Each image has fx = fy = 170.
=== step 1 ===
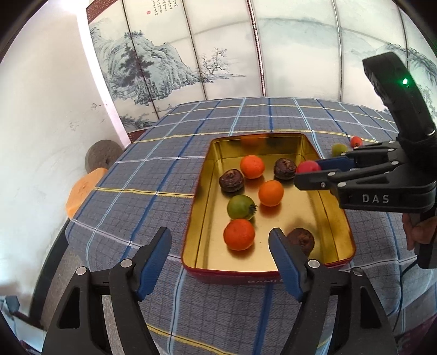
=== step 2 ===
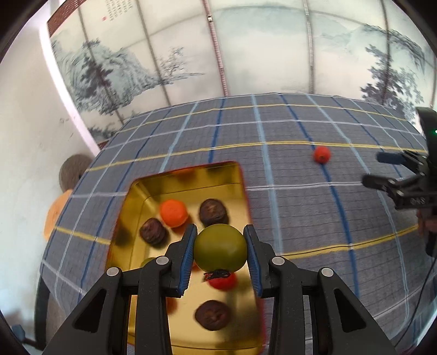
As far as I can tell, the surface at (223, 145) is 0.348 metres from the camera.
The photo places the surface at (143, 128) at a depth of 0.519 metres.
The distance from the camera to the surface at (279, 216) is 0.216 metres.
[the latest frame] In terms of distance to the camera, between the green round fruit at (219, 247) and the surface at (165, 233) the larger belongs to the surface at (165, 233).
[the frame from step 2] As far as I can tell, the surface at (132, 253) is 0.212 metres from the camera.
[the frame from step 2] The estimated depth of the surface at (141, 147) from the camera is 0.422 metres.
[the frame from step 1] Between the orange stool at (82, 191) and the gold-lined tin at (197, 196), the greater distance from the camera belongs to the orange stool.
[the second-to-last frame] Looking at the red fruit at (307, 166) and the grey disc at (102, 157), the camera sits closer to the red fruit.
